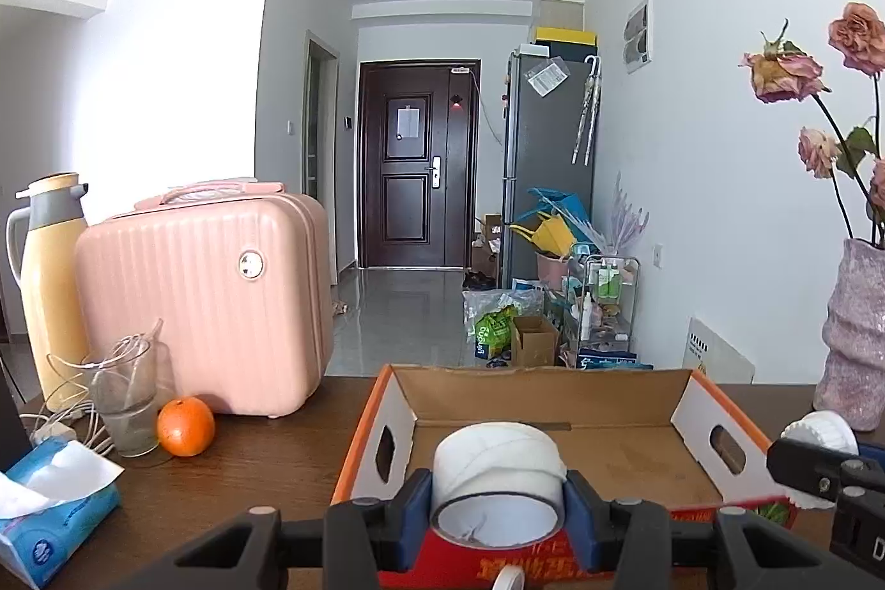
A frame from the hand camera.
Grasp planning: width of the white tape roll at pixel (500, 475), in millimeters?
Roughly 37 mm.

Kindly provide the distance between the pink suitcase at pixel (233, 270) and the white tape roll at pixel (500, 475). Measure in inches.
Roughly 15.6 in.

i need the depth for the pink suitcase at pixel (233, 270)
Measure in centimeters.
Roughly 40.9 cm.

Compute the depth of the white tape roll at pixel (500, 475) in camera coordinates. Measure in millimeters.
Roughly 134 mm.

